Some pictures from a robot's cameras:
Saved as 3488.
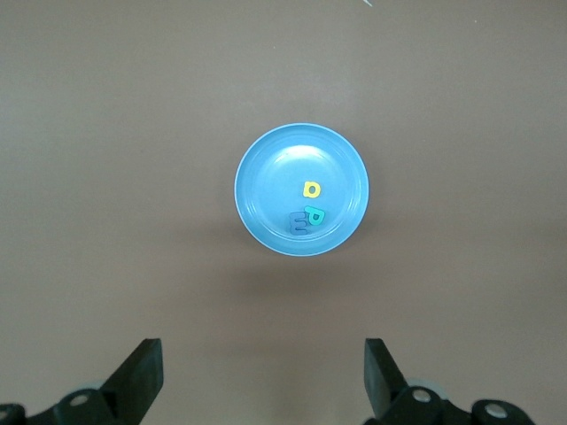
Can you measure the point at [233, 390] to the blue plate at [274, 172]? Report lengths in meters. 0.386 meters.
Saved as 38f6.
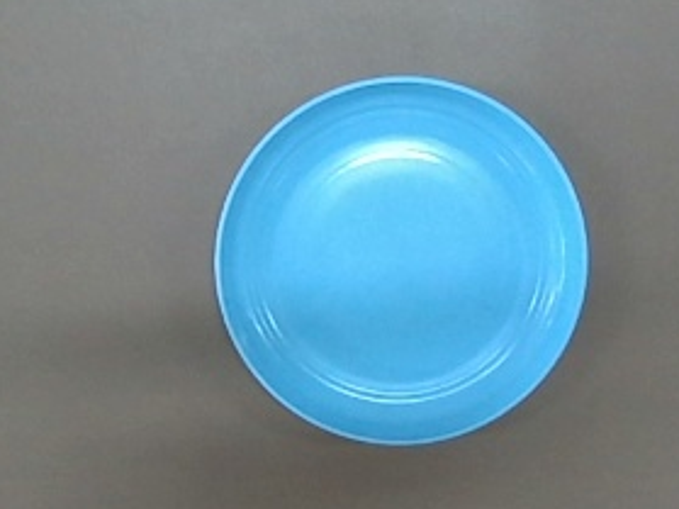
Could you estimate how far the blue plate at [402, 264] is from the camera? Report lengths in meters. 0.519 meters.
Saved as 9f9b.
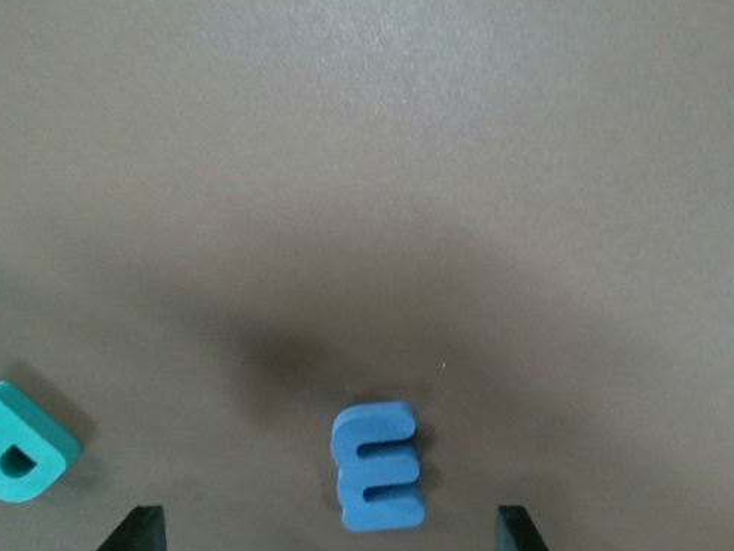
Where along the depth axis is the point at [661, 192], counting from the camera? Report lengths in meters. 0.152 meters.
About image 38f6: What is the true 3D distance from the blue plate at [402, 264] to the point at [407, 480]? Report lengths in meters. 0.127 meters.
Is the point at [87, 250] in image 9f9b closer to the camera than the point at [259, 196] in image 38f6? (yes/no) Yes.
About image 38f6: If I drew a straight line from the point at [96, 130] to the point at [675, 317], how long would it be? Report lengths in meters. 0.338 meters.
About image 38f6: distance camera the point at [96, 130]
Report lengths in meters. 0.512 meters.
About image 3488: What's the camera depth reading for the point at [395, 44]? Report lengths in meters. 0.487 meters.
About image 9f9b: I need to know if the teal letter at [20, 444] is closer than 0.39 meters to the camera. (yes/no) Yes.
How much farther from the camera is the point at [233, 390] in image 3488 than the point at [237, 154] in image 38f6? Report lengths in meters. 0.081 meters.
